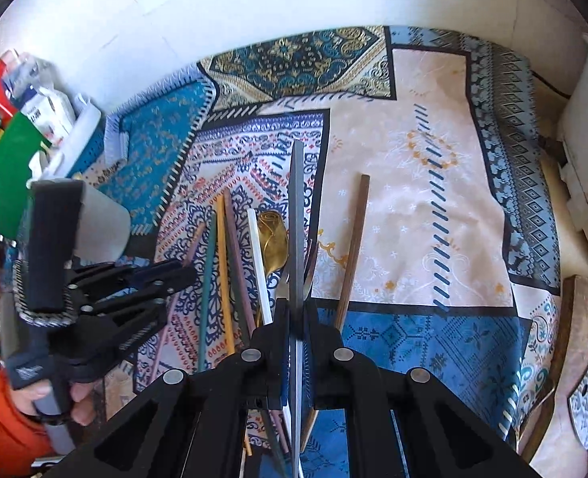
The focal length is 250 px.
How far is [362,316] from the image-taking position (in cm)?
16.6

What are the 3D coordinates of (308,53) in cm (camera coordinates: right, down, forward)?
(1.8, -21.7, 22.8)

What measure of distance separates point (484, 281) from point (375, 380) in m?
0.145

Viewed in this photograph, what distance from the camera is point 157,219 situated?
250 mm

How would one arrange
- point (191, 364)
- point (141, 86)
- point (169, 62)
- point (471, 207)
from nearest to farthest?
point (471, 207) → point (191, 364) → point (169, 62) → point (141, 86)

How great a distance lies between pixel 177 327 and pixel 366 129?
0.257 m

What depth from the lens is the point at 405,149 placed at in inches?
7.75

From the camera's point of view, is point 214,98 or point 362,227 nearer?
point 362,227

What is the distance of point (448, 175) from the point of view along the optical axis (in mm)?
178

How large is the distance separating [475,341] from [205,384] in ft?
0.583

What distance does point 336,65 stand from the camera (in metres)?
0.239

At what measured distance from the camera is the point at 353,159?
0.680 feet

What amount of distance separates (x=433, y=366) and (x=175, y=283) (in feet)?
0.670

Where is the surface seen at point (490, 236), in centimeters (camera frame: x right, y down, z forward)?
(15.8, -0.3, 15.2)

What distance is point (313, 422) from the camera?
0.473 feet

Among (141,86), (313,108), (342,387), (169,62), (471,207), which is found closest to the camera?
(342,387)

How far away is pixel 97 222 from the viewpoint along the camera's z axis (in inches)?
8.16

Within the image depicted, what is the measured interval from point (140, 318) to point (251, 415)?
0.117m

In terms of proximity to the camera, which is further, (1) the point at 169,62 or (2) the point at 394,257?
(1) the point at 169,62

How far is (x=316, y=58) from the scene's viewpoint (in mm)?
234

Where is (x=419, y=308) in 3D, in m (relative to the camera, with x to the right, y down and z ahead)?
(0.090, 0.049, 0.156)

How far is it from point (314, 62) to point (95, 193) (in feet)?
0.974

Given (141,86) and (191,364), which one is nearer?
(191,364)
